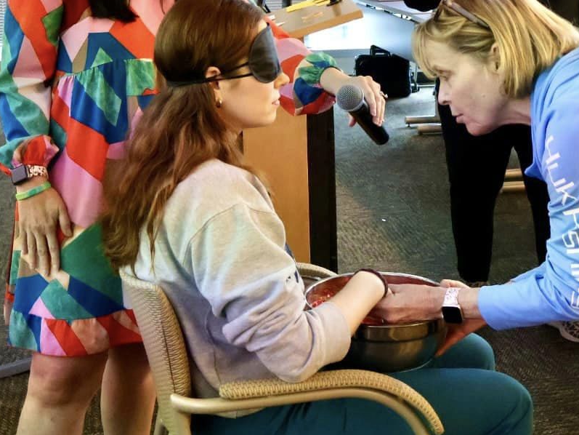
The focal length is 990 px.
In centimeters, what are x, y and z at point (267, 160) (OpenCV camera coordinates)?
(-6, -16, 285)

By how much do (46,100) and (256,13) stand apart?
1.29 feet

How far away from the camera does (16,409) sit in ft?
8.75

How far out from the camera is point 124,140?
5.39 ft

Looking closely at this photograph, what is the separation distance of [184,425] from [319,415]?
7.5 inches

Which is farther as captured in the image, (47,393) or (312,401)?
(47,393)

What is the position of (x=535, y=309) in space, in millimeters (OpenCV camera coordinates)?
(350, 132, 1399)

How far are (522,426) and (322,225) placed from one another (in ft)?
4.91

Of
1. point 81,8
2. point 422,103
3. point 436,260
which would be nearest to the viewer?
point 81,8

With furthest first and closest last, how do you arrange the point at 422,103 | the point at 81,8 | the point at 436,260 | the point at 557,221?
the point at 422,103
the point at 436,260
the point at 81,8
the point at 557,221

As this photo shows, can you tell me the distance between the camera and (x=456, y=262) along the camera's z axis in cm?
358

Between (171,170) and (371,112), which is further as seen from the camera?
(371,112)

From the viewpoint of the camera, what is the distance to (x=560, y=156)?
1.29m

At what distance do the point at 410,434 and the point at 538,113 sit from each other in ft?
1.63

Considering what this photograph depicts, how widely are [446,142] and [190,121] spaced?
1608mm

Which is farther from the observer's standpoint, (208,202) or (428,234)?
(428,234)

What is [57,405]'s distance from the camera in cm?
173

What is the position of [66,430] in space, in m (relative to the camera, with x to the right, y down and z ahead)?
(-0.37, 0.35, 1.74)

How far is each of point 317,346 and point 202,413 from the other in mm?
185

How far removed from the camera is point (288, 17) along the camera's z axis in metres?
2.76

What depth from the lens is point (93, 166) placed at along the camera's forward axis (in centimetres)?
164

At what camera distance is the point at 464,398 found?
148 centimetres

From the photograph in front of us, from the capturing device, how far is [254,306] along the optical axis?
135 centimetres
